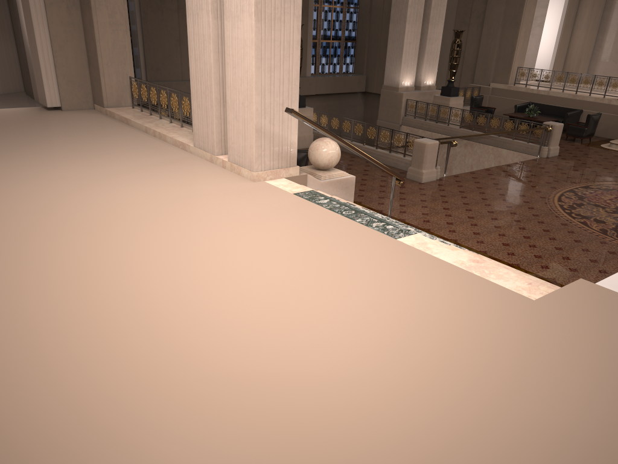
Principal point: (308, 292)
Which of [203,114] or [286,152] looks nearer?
[286,152]

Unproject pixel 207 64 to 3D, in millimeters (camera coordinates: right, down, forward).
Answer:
(-1385, -3130, 7283)

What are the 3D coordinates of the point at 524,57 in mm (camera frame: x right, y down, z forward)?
(7700, -8414, 18977)

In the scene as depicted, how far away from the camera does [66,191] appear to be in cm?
637

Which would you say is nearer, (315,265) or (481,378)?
(481,378)

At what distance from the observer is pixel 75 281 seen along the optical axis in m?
4.31

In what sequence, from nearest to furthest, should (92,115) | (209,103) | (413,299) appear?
1. (413,299)
2. (209,103)
3. (92,115)

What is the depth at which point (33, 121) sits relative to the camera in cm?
1009

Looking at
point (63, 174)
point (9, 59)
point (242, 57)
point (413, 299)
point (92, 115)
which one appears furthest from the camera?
point (9, 59)

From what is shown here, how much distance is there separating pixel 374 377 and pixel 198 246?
246 cm

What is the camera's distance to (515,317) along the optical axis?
161 inches

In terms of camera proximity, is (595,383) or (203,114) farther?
(203,114)

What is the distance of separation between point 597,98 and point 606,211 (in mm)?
8900

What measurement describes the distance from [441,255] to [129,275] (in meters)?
2.87

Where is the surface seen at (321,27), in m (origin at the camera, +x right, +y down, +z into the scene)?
(0.55, -11.33, 22.70)

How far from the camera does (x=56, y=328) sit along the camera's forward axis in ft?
12.1

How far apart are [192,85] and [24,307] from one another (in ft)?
16.4

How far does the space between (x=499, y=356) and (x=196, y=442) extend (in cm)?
208

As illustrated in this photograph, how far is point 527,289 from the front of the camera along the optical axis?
179 inches

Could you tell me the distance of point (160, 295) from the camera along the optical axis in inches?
164

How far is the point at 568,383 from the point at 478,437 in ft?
2.94

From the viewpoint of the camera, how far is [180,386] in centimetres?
317

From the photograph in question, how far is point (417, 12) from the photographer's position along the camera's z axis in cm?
1606
